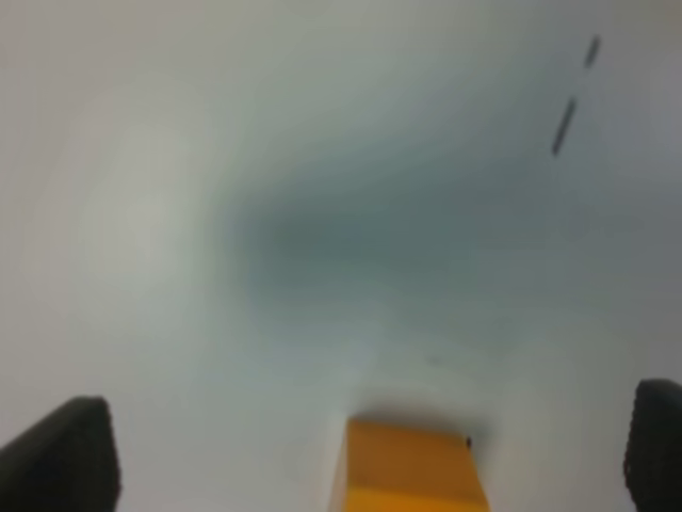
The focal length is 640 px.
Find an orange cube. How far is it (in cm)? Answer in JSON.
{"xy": [410, 475], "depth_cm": 18.9}
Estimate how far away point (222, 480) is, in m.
0.206
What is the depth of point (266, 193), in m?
0.186
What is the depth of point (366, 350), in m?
0.195
